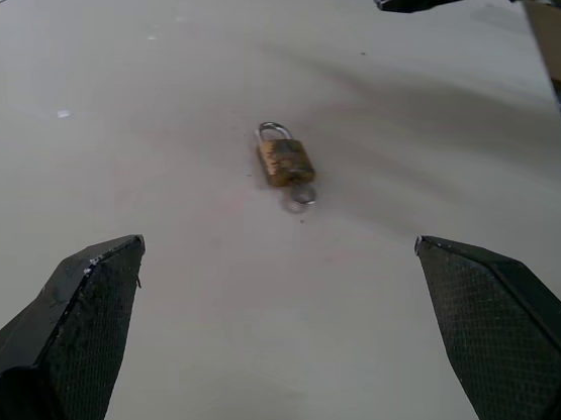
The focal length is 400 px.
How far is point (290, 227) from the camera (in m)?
0.17
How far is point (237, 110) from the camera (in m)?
0.22
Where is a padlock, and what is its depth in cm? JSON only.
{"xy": [287, 166], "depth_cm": 18.8}
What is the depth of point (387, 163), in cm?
20.9
